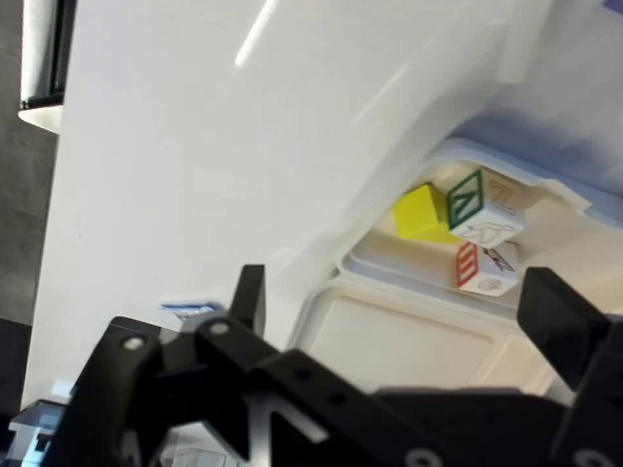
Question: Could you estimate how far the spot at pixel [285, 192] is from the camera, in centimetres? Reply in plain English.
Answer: The depth of the spot at pixel [285, 192] is 32.4 cm.

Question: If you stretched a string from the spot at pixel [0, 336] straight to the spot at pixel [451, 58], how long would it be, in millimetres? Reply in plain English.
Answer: Measured point to point, the spot at pixel [0, 336] and the spot at pixel [451, 58] are 3991 mm apart.

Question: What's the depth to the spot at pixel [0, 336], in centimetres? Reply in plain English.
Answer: The spot at pixel [0, 336] lies at roughly 337.6 cm from the camera.

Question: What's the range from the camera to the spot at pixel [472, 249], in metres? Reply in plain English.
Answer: The spot at pixel [472, 249] appears at a camera distance of 0.332 m.

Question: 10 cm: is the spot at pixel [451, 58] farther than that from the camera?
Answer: yes

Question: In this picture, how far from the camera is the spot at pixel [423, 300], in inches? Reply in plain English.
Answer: Relative to the camera, the spot at pixel [423, 300] sits at a depth of 14.5 in.

